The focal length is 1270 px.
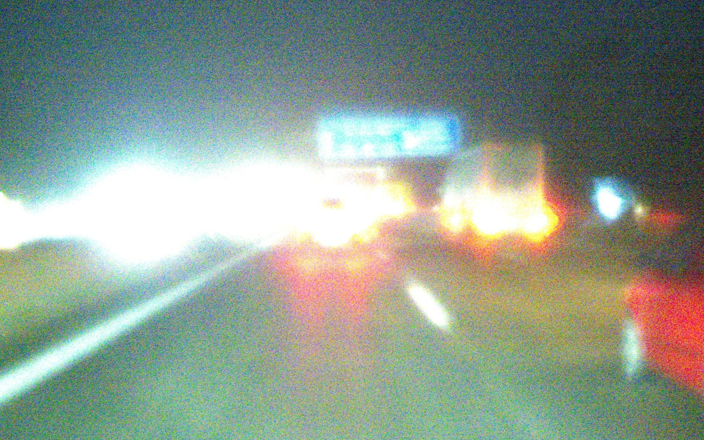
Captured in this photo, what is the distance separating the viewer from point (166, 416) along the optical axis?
29.2ft

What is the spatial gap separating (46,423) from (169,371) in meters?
2.92

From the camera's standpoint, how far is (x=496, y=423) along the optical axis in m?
8.75

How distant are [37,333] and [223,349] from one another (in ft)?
8.17

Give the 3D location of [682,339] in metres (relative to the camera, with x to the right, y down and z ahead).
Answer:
(2.28, 0.82, 8.77)

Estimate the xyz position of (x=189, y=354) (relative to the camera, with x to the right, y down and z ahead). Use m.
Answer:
(-1.60, 1.31, 12.46)

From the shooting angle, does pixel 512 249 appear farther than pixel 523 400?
Yes

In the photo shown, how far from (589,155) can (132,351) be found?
40176 mm

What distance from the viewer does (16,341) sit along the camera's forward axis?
43.7ft

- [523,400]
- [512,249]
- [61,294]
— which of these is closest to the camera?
[523,400]

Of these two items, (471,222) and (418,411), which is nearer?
(418,411)

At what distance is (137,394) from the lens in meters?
9.77

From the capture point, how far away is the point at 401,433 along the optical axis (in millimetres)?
8332

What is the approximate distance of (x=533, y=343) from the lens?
44.8 feet

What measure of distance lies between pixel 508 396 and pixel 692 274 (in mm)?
1960

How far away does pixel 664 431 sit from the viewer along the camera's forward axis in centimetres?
856

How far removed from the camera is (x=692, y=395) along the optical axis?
8.84 meters

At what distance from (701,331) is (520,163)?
4277cm

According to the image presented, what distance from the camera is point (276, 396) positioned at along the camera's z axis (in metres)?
9.67

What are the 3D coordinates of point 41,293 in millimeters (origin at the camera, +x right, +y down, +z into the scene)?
(-3795, 891, 15493)

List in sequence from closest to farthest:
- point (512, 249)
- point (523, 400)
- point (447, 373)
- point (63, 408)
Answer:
1. point (63, 408)
2. point (523, 400)
3. point (447, 373)
4. point (512, 249)

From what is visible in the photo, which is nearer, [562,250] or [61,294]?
[61,294]

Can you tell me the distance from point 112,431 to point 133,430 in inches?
6.0
